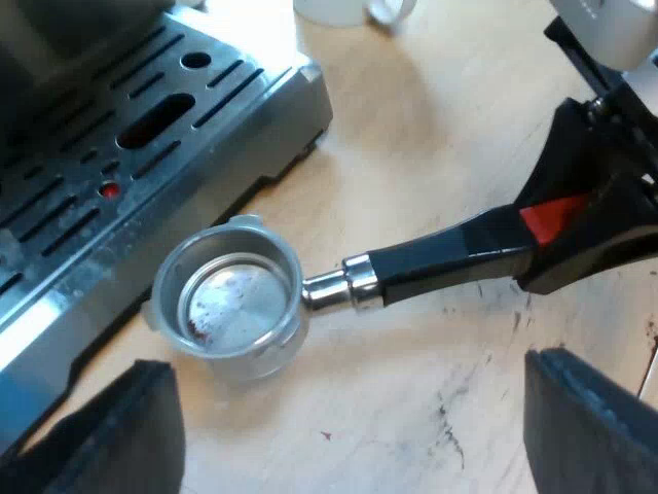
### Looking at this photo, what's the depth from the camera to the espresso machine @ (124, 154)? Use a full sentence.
The espresso machine @ (124, 154) has a depth from the camera of 340 millimeters.

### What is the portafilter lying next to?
the machine's slotted drip tray

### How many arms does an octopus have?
An octopus has eight arms.

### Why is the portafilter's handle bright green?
The portafilter's handle is actually black, not green.

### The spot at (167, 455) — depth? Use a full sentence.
The spot at (167, 455) lies at roughly 111 millimeters from the camera.

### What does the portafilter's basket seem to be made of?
It seems to be made of shiny metal.

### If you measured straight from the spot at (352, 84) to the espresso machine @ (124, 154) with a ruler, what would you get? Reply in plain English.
Straight-line distance, the spot at (352, 84) to the espresso machine @ (124, 154): 201 millimeters.

